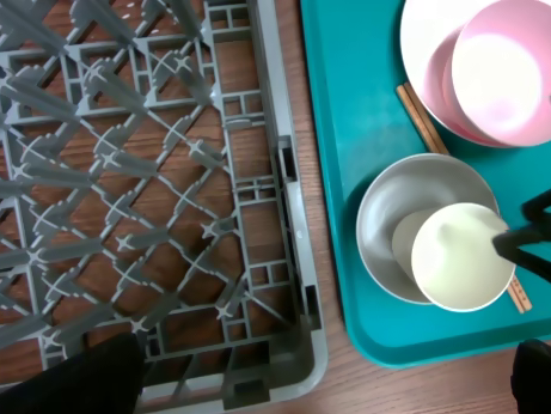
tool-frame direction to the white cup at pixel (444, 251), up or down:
Down.
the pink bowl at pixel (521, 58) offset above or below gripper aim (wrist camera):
Up: 47 millimetres.
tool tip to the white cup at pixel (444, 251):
191 millimetres.
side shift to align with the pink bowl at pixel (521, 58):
Right: 178 millimetres.
